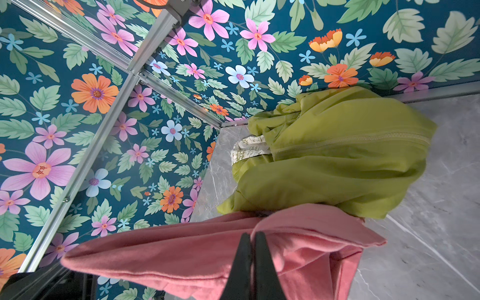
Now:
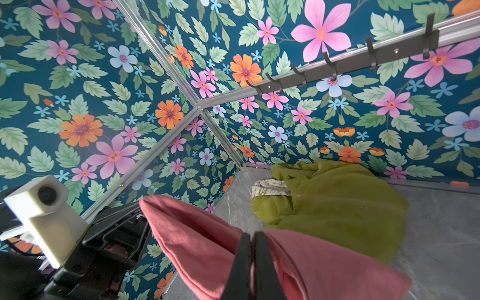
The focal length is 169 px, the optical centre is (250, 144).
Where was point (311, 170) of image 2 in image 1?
[294, 113]
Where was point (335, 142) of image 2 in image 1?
[317, 63]
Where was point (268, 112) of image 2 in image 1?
[213, 48]
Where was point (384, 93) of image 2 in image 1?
out of view
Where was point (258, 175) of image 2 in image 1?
[237, 134]
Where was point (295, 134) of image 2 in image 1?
[261, 69]
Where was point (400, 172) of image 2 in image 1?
[420, 81]
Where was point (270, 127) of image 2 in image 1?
[226, 69]
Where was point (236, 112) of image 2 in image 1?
[178, 62]
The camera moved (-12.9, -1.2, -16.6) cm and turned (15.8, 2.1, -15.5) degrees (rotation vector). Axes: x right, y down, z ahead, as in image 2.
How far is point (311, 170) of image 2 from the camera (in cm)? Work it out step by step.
Same point in image 1: (294, 113)
Lens distortion: small
With the camera's turn undone = (294, 113) rotated by (-15.8, -2.1, 15.5) degrees = (288, 171)
Shift in x = 288 - 311 = -23 px
Pixels from centre = 288 - 250 = 38 px
Depth = (focal length × move right - pixels from centre × move ahead) / shift = (169 × (-12.9) - 38 × (-16.6)) / (-23) = (-2180.1 - (-630.8)) / (-23) = -1549.3 / (-23) = 67.4 cm
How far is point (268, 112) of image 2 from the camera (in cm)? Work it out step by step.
Same point in image 1: (213, 48)
Lens distortion: small
With the camera's turn undone = (213, 48) rotated by (-15.8, -2.1, 15.5) degrees = (229, 95)
Shift in x = 229 - 268 = -39 px
Pixels from centre = 229 - 250 = -21 px
Depth = (focal length × move right - pixels from centre × move ahead) / shift = (169 × (-12.9) - (-21) × (-16.6)) / (-39) = (-2180.1 - 348.6) / (-39) = -2528.7 / (-39) = 64.8 cm
